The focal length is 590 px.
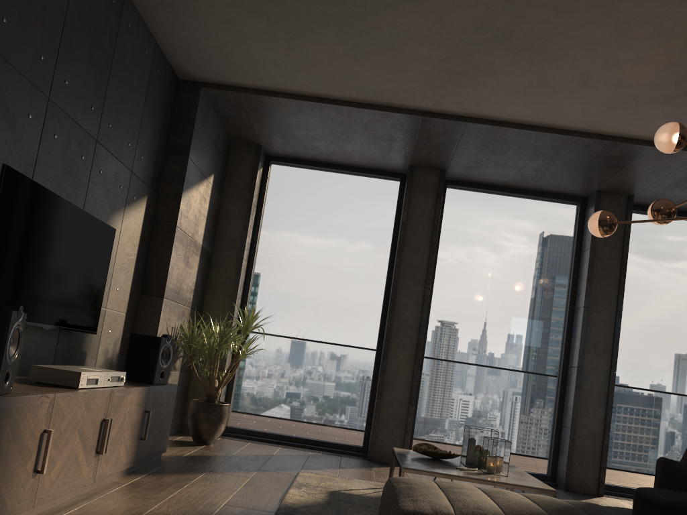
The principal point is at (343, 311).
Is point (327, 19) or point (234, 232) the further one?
point (234, 232)

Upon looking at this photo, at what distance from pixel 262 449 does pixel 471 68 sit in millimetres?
3673

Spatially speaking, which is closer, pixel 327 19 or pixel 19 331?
pixel 19 331

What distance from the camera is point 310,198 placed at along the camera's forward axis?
20.9 feet

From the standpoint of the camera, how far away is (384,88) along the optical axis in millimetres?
4641

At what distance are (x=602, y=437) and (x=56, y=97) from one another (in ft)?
17.7

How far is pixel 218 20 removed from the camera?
403cm

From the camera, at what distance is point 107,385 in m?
3.28

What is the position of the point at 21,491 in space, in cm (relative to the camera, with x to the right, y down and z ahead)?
(-134, 75, 246)

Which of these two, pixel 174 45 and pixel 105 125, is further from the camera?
pixel 174 45

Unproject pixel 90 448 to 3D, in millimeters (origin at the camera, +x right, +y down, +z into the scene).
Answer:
(-1310, 711, 3072)

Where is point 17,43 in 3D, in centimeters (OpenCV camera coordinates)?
(-156, -128, 283)

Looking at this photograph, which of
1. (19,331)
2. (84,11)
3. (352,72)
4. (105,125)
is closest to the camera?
(19,331)

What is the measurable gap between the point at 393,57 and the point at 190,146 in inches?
72.5

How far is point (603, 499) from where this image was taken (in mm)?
5555

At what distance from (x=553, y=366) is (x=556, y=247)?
125 centimetres

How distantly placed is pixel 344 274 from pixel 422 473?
3089 mm

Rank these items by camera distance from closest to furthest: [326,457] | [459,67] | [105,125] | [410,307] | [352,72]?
[105,125] → [459,67] → [352,72] → [326,457] → [410,307]

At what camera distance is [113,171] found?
402 centimetres

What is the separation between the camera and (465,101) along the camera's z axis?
465 cm

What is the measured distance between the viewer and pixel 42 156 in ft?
10.4

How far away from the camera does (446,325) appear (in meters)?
6.20

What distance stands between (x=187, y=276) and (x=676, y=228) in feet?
16.5
